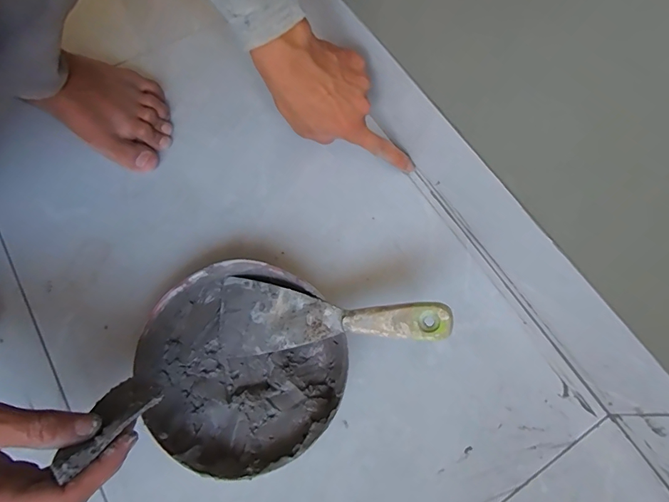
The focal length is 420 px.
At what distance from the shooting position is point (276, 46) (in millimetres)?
350

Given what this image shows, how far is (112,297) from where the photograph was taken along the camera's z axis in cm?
40.1

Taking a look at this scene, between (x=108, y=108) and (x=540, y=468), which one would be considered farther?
(x=108, y=108)

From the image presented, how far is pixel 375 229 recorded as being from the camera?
441 millimetres

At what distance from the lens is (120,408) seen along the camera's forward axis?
27.6 cm

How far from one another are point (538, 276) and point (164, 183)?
38.0 cm

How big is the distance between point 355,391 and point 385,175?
226 mm

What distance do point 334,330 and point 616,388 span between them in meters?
0.243

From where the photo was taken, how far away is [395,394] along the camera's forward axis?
38.2 centimetres

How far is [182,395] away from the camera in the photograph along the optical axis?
1.203 ft

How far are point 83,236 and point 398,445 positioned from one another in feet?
1.196

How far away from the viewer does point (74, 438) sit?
0.834 feet

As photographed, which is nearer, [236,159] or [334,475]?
[334,475]

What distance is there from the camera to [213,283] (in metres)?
0.391

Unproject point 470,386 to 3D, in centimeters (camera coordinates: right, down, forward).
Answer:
(12.4, 12.4, 38.5)

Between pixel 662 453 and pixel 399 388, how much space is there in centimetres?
21.6

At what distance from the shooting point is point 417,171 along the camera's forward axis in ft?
1.495

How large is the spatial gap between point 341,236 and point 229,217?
0.388 feet

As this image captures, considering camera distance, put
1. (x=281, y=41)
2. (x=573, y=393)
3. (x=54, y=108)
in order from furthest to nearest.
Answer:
(x=54, y=108) → (x=573, y=393) → (x=281, y=41)

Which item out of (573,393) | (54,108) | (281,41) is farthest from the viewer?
(54,108)

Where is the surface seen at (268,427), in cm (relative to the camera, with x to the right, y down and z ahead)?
(-5.5, 14.7, 35.1)

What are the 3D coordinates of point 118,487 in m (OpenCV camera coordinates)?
(-0.178, 0.195, 0.349)

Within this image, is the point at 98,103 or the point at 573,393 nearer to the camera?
the point at 573,393
